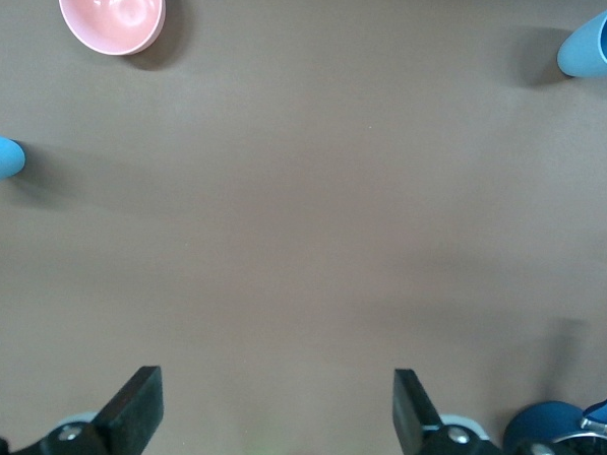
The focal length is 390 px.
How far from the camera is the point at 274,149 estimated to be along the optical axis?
59.1cm

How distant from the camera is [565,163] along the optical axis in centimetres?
56.9

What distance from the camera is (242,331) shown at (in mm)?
656

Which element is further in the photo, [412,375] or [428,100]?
[428,100]

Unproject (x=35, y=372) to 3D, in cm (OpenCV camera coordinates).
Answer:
(-48.0, 26.0, 69.7)

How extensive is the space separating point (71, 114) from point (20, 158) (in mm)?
105

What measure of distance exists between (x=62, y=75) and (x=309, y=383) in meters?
0.622

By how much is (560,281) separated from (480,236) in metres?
0.150

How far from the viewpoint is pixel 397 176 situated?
0.588 meters

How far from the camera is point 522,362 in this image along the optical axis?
637 mm

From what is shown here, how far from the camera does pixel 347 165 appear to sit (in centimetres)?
58.9

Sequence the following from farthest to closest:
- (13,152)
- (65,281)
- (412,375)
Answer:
(65,281)
(13,152)
(412,375)

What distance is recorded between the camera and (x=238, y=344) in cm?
66.2

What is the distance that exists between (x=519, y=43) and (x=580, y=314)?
0.426 m

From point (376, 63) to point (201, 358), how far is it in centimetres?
54.7

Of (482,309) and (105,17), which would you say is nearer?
(105,17)

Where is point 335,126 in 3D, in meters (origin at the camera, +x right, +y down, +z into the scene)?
(0.046, -0.148, 0.579)

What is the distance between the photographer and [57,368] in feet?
2.273

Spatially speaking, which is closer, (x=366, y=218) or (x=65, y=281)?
(x=366, y=218)

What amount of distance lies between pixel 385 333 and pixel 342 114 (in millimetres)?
355

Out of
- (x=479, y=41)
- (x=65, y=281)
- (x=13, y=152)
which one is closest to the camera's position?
(x=479, y=41)

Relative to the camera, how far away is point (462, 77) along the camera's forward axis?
0.555m

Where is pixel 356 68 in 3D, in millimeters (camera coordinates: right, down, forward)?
(75, -226, 561)
